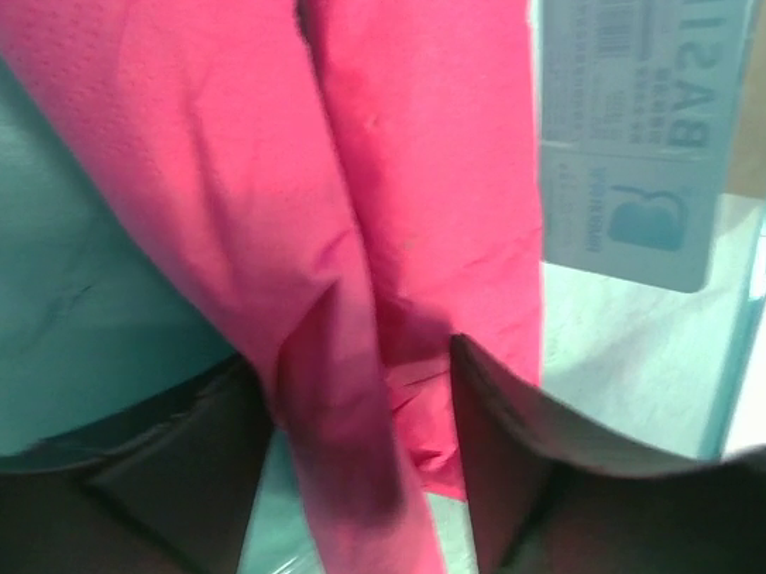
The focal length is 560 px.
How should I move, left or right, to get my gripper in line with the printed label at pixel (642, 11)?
right
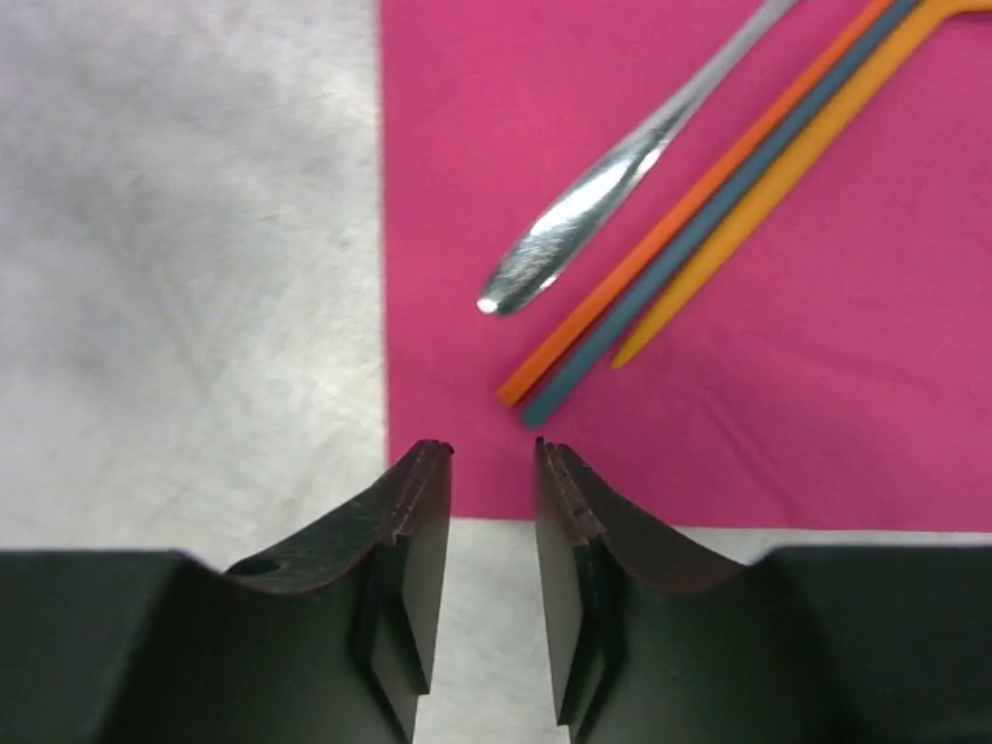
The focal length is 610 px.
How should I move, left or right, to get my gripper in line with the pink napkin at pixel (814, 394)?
right
